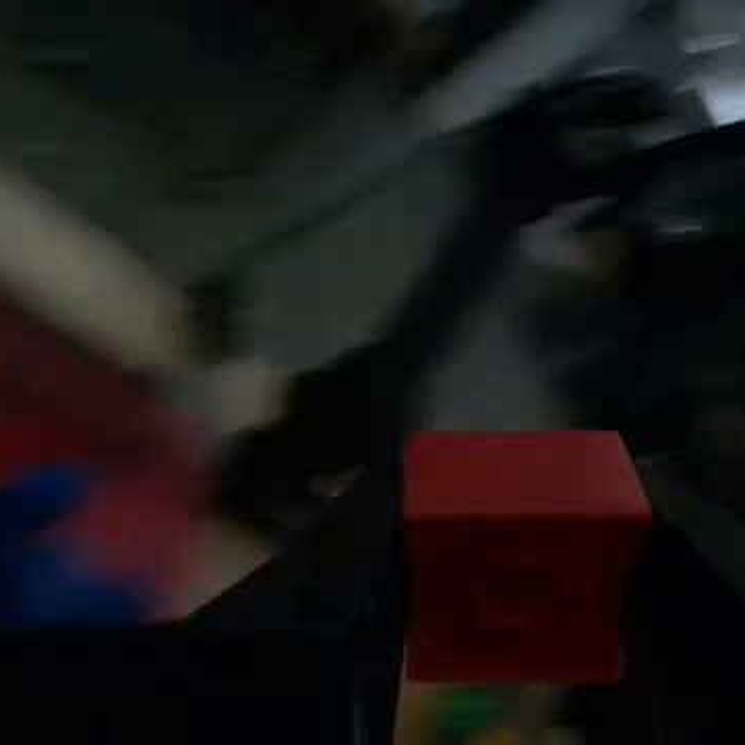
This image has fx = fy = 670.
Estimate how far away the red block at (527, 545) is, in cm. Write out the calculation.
Real size ~ 3.4 cm
Opposite edges: (527, 433), (527, 679)
Size in the image = 679 - 433 = 246 px
Depth = focal length * real size / size in the image = 670 * 3.4 / 246 = 9.3 cm
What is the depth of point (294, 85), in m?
2.795
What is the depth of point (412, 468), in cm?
9.3
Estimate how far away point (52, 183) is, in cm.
177.1
